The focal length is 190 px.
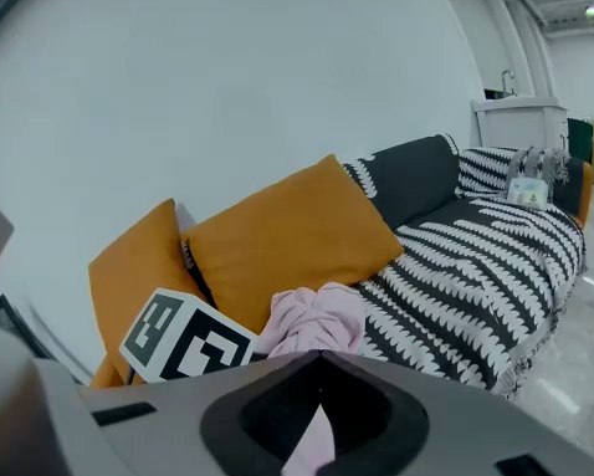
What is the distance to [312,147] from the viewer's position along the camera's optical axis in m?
0.620

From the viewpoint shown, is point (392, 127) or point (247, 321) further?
point (392, 127)

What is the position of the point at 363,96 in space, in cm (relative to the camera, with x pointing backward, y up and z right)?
(-59.9, 54.2, 23.0)

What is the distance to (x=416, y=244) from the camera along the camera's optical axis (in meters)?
0.475

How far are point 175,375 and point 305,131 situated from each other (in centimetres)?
68.4

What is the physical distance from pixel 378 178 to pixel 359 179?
73 millimetres

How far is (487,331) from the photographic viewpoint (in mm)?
170

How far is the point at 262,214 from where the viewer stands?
1.478 feet

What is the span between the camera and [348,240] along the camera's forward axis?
1.443 feet

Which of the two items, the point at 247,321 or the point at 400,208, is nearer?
the point at 247,321

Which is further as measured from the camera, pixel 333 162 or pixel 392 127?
pixel 392 127

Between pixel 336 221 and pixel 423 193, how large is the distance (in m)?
0.459

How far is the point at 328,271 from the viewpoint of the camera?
1.364 feet

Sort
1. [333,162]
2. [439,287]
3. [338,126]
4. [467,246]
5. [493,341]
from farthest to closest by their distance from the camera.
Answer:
[338,126]
[333,162]
[467,246]
[439,287]
[493,341]

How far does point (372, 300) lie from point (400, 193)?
0.445 m

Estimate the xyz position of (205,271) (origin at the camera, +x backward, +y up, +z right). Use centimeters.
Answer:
(-43.8, -7.7, -22.3)

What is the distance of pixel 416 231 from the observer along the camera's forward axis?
544mm

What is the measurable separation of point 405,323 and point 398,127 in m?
0.750

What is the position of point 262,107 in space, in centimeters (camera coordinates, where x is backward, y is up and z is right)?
(-55.6, 42.1, -11.9)

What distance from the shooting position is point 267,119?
0.570 m

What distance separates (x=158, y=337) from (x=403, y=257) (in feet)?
1.693

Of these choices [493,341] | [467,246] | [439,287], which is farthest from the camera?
[467,246]

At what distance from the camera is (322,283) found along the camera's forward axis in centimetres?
40.9
